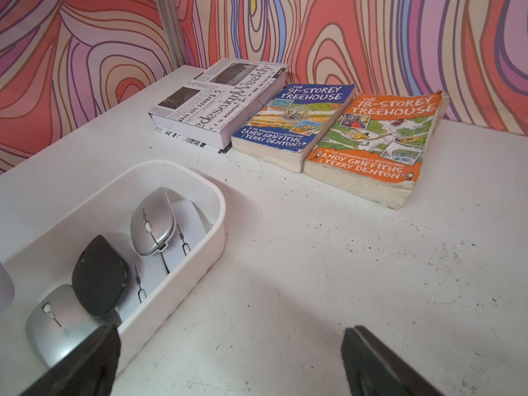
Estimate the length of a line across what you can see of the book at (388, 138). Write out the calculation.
Physical size ≈ 12.8 cm
Opposite edges: (338, 118), (424, 153)
Size in pixels = √((424 − 338)² + (153 − 118)²) = 93 px
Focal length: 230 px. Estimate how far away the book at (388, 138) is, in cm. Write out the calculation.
Distance = focal length × physical size ÷ size in pixels = 230 × 12.8 ÷ 93 = 31.7 cm
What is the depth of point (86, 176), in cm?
42.9
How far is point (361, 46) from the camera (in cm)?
43.0
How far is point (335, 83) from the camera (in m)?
0.494
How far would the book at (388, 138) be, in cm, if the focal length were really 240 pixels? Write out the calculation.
Distance = focal length × physical size ÷ size in pixels = 240 × 12.8 ÷ 93 = 33.0 cm
